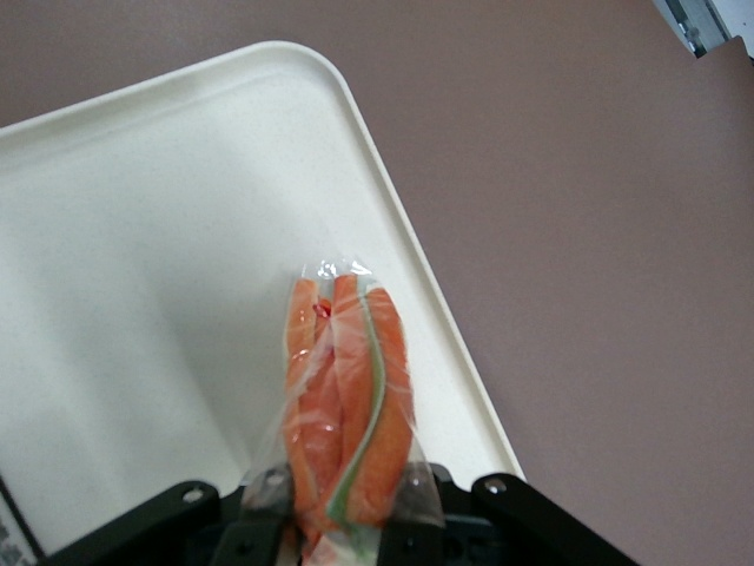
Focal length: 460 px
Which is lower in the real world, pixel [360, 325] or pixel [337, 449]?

Of pixel [360, 325] and pixel [337, 449], pixel [360, 325] is lower.

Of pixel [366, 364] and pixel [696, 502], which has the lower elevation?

The one that's lower is pixel [696, 502].

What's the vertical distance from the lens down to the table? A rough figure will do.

The camera is 9in above the table.

